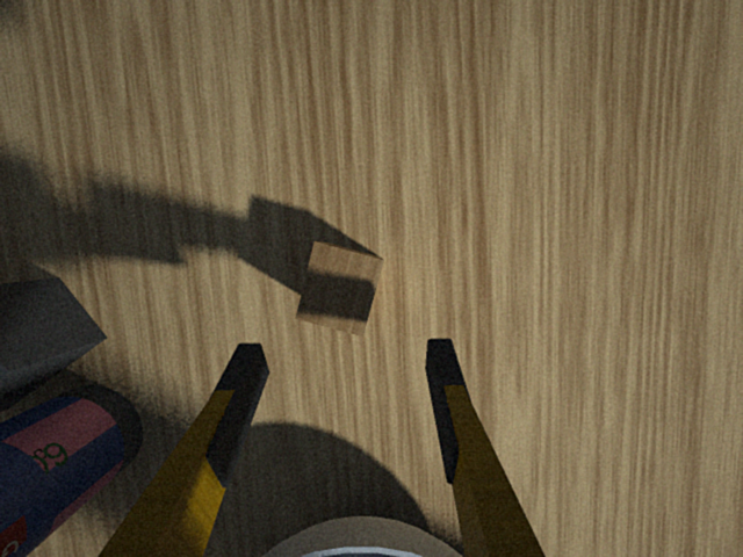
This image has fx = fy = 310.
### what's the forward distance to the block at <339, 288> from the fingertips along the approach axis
About 3.2 centimetres.

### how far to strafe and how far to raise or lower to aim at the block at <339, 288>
Left 0.5 centimetres, then up 1.0 centimetres.

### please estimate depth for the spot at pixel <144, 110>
About 17.5 centimetres.

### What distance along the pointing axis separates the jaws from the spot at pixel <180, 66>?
About 12.2 centimetres.

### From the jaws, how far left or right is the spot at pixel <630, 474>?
Right 17.5 centimetres.

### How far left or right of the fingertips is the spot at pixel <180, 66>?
Left 9.6 centimetres.

